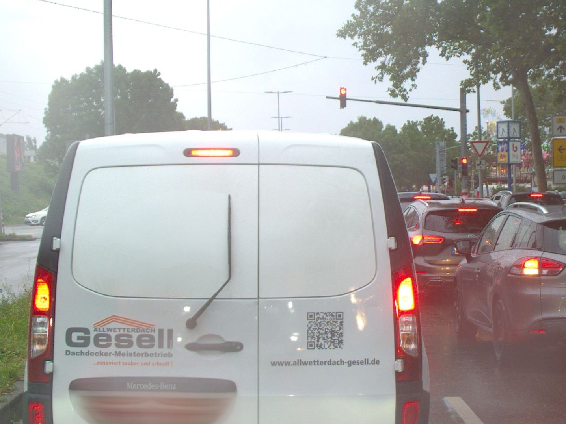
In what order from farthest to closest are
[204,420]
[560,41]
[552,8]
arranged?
[552,8] > [560,41] > [204,420]

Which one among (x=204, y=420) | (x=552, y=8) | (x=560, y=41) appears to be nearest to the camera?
(x=204, y=420)

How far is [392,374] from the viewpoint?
5.53 meters

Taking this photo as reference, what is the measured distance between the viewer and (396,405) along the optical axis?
552 centimetres

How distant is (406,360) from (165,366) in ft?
3.21

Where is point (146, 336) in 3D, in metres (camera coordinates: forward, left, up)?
(5.51, 0.56, -0.51)

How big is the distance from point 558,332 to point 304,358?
6.29m

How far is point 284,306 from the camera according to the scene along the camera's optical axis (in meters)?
5.52

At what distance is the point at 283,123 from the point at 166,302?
87 cm

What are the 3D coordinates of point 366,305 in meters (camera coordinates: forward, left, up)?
(5.51, -0.34, -0.38)

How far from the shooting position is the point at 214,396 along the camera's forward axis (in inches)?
215

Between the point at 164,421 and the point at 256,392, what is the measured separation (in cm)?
39

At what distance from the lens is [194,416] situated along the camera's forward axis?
5466 millimetres

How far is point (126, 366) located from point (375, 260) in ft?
3.59

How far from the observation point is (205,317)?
547 centimetres

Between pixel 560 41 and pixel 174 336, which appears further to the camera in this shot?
pixel 560 41

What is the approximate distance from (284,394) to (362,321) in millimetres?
438

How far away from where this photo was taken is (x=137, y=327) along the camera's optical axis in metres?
5.50

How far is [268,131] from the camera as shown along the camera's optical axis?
5.49 m

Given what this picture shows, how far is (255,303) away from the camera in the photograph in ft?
18.0

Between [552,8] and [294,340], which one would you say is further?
[552,8]

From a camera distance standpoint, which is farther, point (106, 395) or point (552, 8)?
point (552, 8)

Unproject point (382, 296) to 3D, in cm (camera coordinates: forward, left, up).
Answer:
(554, -41, -34)
